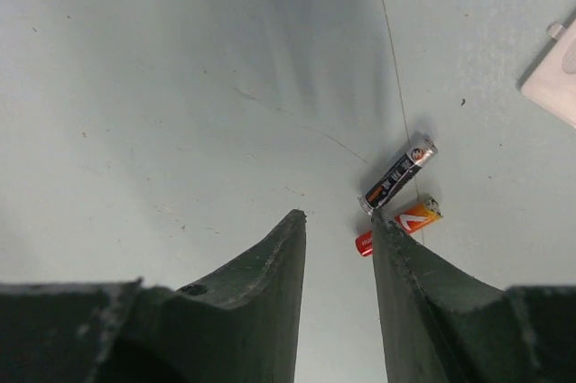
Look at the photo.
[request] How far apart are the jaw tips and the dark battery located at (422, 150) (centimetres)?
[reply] about 4.7 cm
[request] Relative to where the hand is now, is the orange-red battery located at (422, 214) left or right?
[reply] right
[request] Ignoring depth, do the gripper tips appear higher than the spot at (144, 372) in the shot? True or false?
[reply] true
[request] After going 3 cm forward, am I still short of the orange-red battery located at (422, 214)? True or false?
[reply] false
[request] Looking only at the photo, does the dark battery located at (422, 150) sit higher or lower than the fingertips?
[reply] higher
